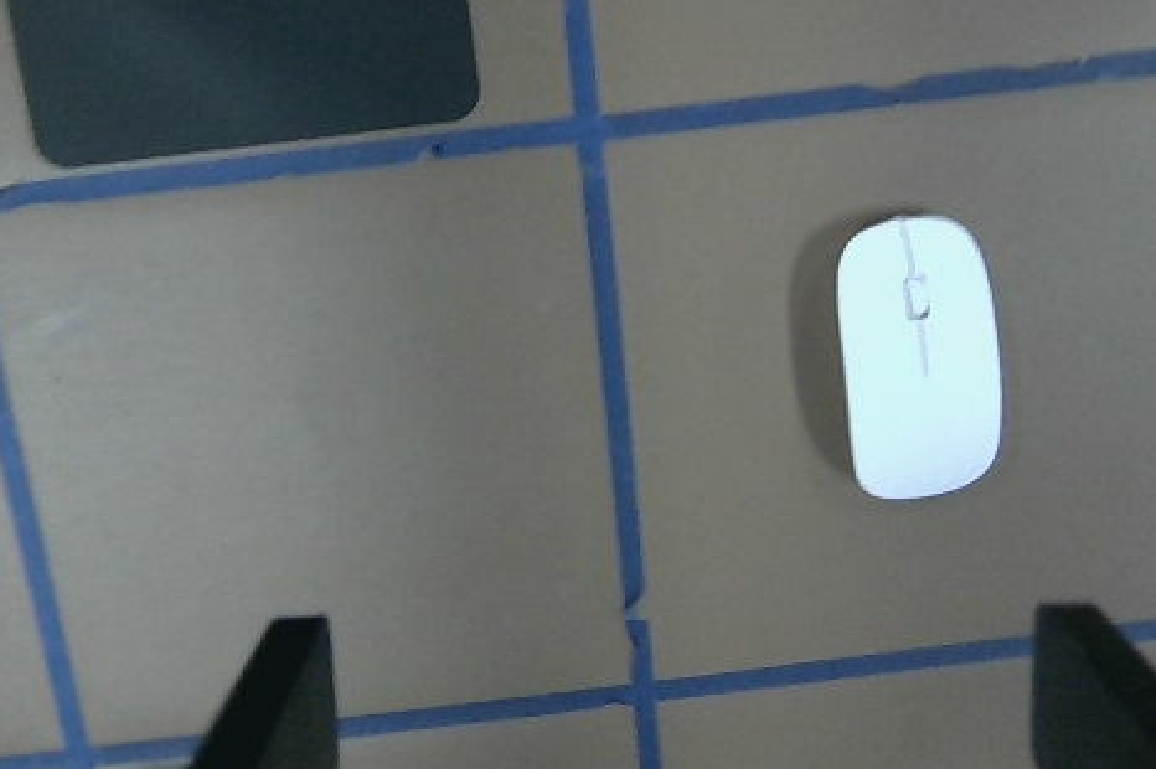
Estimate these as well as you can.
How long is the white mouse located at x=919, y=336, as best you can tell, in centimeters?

About 11.1 cm.

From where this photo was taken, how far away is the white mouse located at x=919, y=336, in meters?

Roughly 0.426 m from the viewpoint.

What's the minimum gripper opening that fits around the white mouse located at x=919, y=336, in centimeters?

I'd estimate 5.8 cm.

